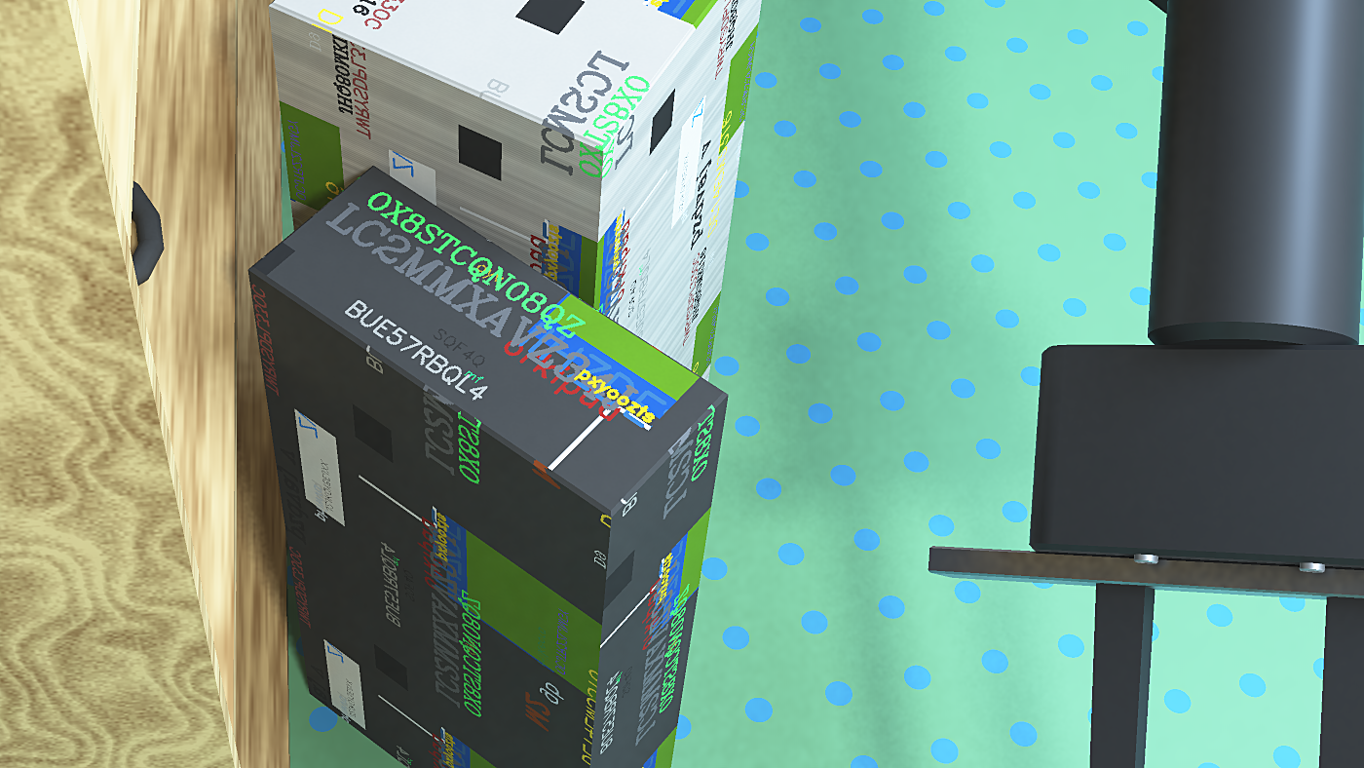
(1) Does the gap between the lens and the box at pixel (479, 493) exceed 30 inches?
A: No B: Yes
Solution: A
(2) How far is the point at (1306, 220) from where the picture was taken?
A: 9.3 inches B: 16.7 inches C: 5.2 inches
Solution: B
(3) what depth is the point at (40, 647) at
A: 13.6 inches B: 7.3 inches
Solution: A
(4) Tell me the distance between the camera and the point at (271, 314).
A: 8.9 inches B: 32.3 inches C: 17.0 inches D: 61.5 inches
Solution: C
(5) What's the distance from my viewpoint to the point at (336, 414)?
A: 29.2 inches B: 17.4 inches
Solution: B
